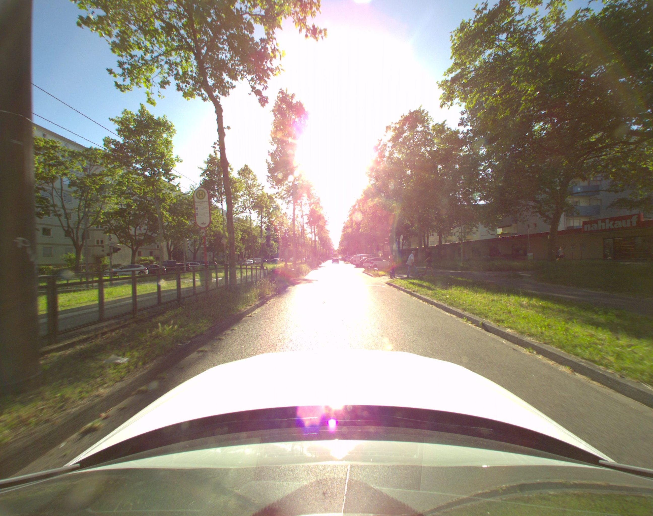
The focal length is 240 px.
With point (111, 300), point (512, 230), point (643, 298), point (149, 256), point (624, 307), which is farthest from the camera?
point (149, 256)

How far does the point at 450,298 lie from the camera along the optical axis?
7.46 metres

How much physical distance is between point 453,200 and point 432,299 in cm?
2135

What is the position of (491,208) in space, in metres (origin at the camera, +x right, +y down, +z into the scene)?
(15.26, -4.47, 23.18)

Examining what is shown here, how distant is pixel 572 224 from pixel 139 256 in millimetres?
78047

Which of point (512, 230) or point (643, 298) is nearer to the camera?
point (643, 298)

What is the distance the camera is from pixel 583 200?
35.2m

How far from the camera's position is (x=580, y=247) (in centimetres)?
3021

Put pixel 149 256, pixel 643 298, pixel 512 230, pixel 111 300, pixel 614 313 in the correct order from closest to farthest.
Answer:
1. pixel 614 313
2. pixel 643 298
3. pixel 111 300
4. pixel 512 230
5. pixel 149 256

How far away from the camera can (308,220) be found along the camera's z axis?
56942 mm

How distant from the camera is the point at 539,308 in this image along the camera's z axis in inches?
222

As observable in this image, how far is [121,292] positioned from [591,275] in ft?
65.8

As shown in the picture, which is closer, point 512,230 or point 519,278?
point 519,278

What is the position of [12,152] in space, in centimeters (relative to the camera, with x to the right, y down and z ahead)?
(-327, -105, 251)

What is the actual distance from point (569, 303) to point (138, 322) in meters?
9.51

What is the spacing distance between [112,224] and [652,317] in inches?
1998

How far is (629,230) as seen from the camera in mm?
25268

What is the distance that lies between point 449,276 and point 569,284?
15.5ft

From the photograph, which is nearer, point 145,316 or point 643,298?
point 145,316

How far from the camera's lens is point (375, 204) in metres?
34.3

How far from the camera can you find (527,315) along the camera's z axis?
5144mm

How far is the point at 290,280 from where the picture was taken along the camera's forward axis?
14798 mm

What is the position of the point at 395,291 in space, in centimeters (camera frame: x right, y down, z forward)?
(290, 153, 1090)
